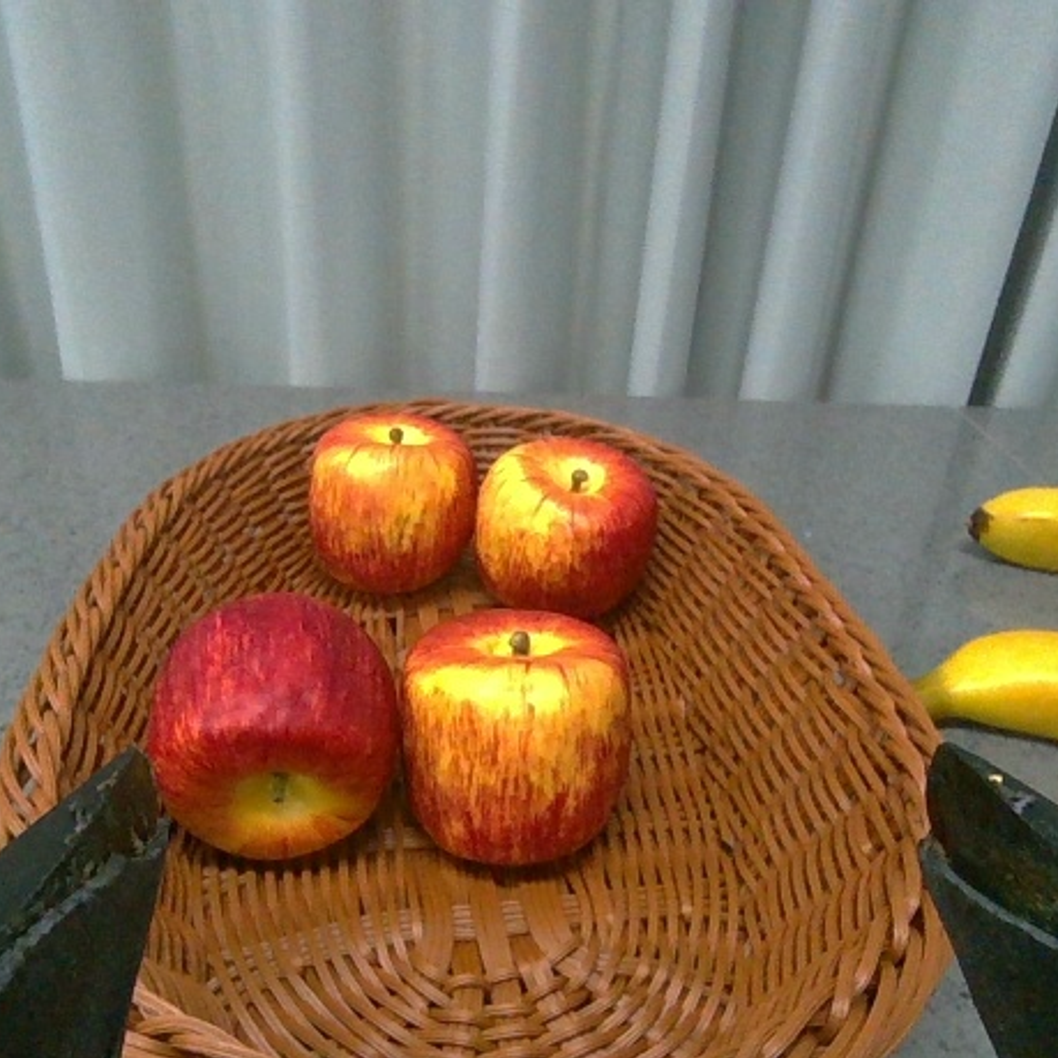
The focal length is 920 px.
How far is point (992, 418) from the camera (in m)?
0.635
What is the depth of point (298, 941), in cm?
24.2
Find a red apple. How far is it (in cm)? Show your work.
Position in the image: (393, 478)
Opposite edges: (393, 413), (393, 593)
Size in pixels = 593 - 413 = 180 px
Real size ~ 7.5 cm
Depth = focal length * real size / size in pixels = 920 * 7.5 / 180 = 38.3 cm
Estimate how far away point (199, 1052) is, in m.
0.162
